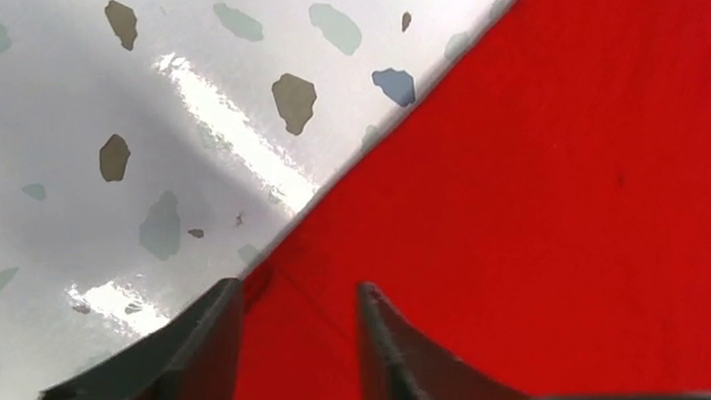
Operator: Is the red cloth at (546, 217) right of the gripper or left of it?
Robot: To center on the red cloth at (546, 217), the arm must translate right.
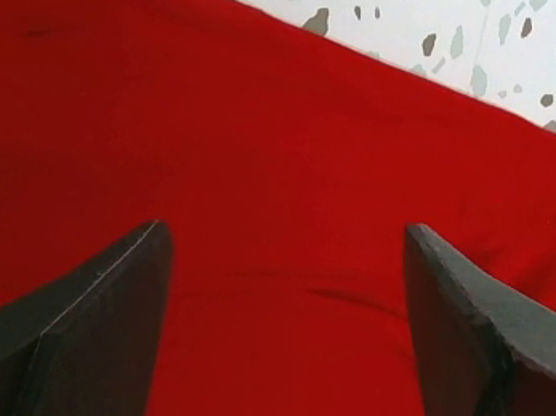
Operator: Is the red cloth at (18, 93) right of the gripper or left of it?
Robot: To center on the red cloth at (18, 93), the arm must translate left.
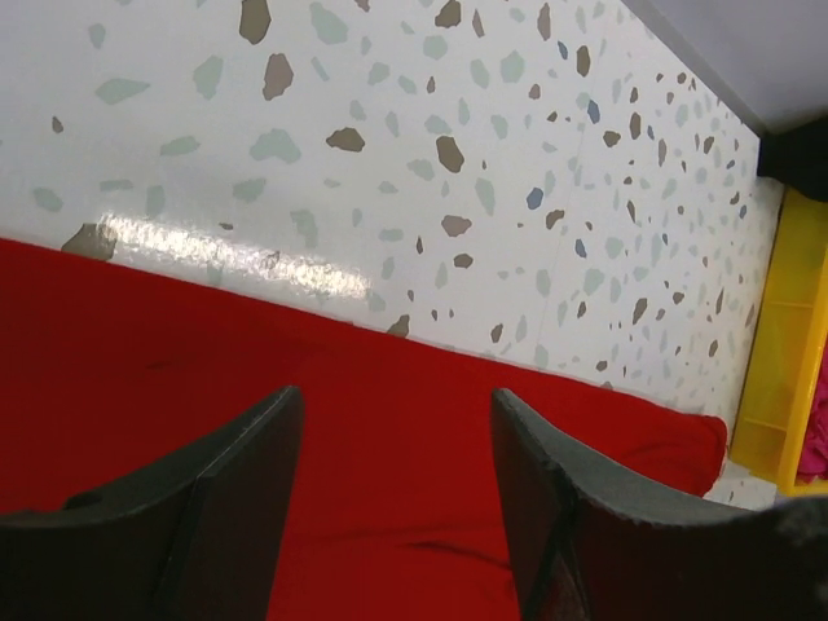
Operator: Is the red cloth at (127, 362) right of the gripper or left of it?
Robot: To center on the red cloth at (127, 362), the arm must translate left.
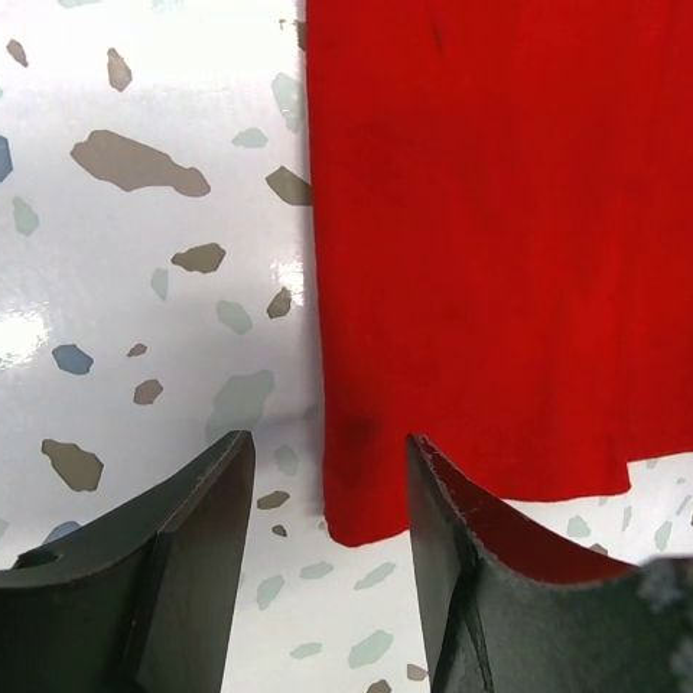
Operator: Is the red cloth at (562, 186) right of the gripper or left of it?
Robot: To center on the red cloth at (562, 186), the arm must translate right.
